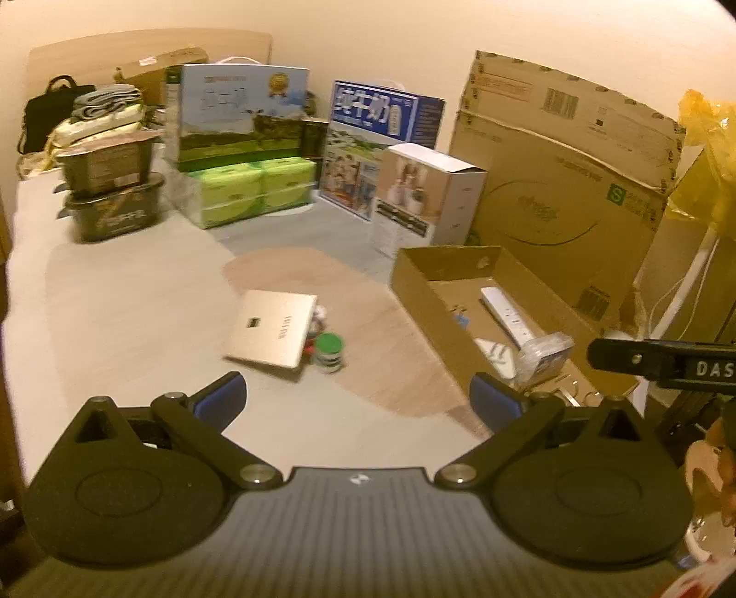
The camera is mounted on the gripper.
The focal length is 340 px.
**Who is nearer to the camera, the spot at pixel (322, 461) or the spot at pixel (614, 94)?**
the spot at pixel (322, 461)

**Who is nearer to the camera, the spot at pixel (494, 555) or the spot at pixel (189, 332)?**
the spot at pixel (494, 555)

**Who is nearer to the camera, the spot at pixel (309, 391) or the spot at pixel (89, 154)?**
the spot at pixel (309, 391)

